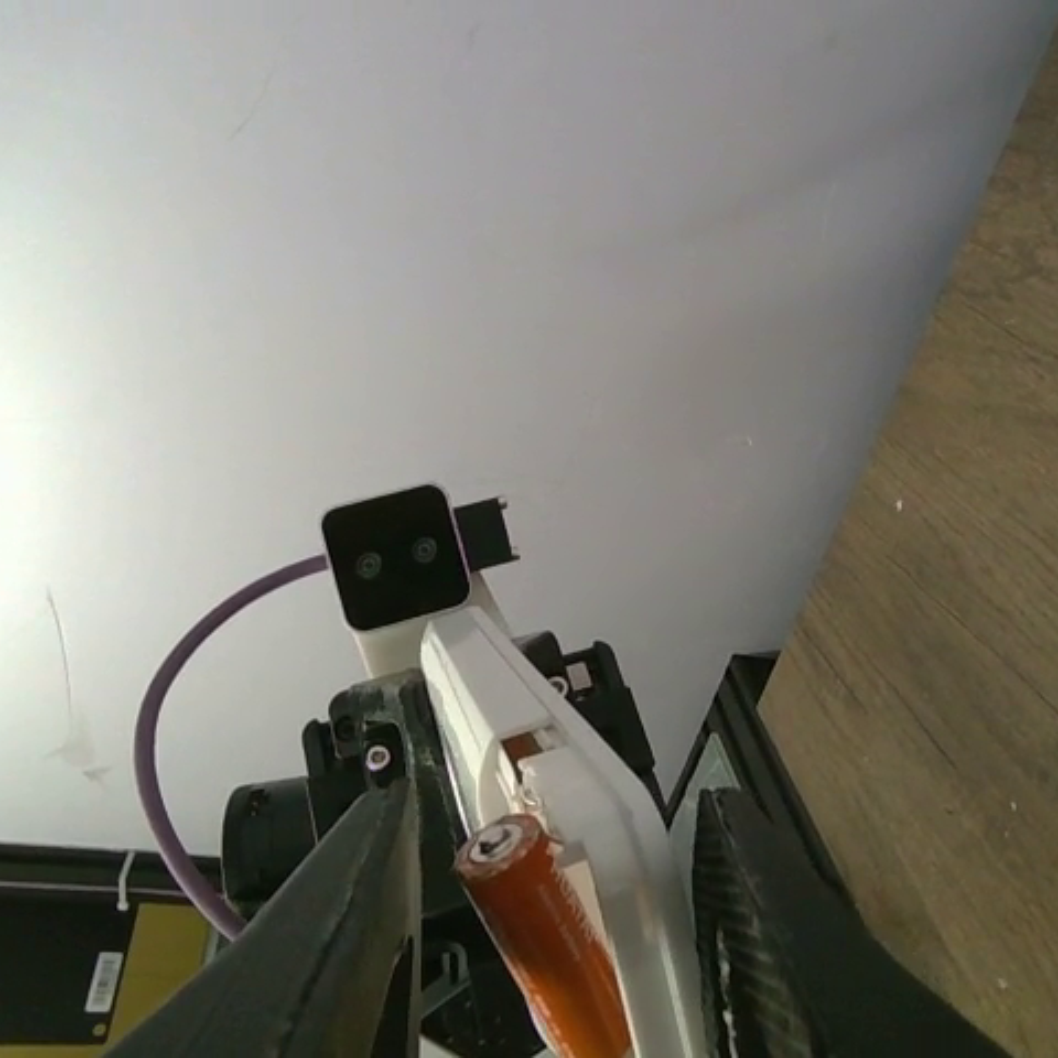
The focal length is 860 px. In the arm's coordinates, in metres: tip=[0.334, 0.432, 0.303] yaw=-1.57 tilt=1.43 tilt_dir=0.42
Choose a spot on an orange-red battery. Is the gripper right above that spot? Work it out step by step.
Orange-red battery: at (560, 964)
Going straight down, the gripper lands at: (609, 841)
Offset right in the image ≈ -0.008 m
Offset up in the image ≈ -0.011 m
Image right, in the arm's axes = (cos(yaw), sin(yaw)) = (cos(-1.57), sin(-1.57)) = (0.001, -1.000)
Image up, in the arm's axes = (-sin(yaw), cos(yaw)) = (1.000, 0.001)
Move = offset right · image right + offset up · image up = -0.008 · (0.001, -1.000) + (-0.011) · (1.000, 0.001) = (-0.011, 0.008) m
Goal = tip + move = (0.334, 0.432) + (-0.011, 0.008) = (0.323, 0.440) m
Distance to move = √((-0.011)² + 0.008²) = 0.014 m
Lined up (within 0.02 m)? 0.014 < 0.02, so yes
